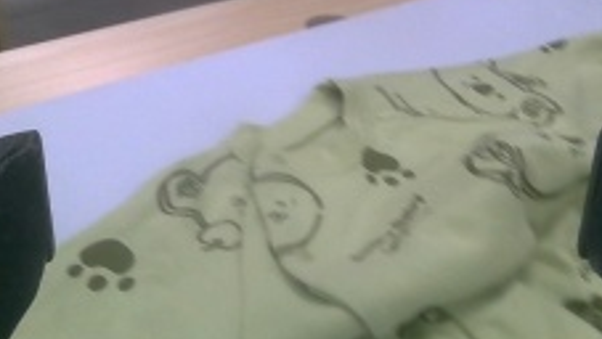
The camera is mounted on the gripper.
[INFO] lens-to-sleeve at pixel 332,237 distance: 25.6 centimetres
[INFO] more remote of pixel 17,35 and pixel 115,260: Pixel 17,35
[INFO] pixel 197,279 range from camera: 23.9 centimetres
[INFO] camera range gap pixel 590,125 over pixel 497,223: 13.0 centimetres
